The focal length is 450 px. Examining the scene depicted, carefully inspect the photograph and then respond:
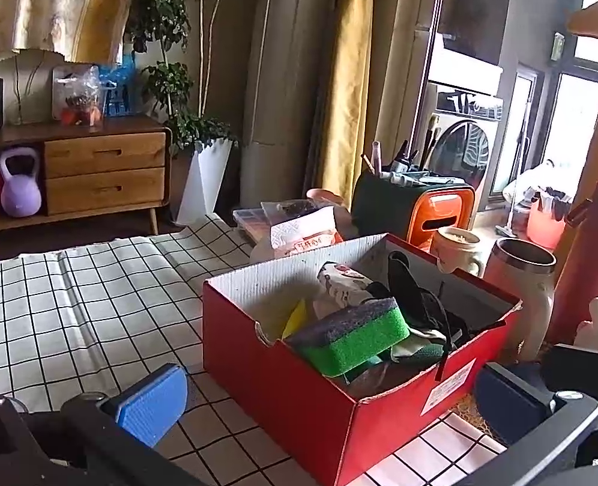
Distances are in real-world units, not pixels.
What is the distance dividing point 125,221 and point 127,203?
0.553 ft

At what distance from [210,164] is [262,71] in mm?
447

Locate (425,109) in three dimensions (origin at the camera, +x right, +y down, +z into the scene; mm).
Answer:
(545, -588, 1855)

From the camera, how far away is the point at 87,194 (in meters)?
1.564

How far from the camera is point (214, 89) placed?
1.850 metres

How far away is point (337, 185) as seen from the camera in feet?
6.008

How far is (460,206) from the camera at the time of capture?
2.451 ft

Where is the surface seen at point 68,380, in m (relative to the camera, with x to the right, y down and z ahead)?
(-0.235, 0.135, 0.396)

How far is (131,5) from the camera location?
150.6 cm

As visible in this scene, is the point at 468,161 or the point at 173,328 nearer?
the point at 173,328

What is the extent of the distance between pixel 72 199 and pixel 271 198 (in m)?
0.858

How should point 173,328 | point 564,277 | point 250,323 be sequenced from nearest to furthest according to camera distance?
point 250,323 → point 173,328 → point 564,277

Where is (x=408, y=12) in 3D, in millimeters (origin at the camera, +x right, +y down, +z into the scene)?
(427, -937, 1614)

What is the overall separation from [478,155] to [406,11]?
872 millimetres

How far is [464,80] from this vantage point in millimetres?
1979

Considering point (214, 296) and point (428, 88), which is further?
point (428, 88)

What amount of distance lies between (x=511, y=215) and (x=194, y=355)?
2.563m

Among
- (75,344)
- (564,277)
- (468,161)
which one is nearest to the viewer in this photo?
(75,344)

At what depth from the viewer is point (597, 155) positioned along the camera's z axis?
94.9 centimetres

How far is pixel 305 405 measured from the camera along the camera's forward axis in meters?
0.323

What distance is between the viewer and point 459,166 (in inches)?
82.61

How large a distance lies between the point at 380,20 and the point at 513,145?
4.545 ft

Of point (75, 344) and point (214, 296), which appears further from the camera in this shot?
point (75, 344)
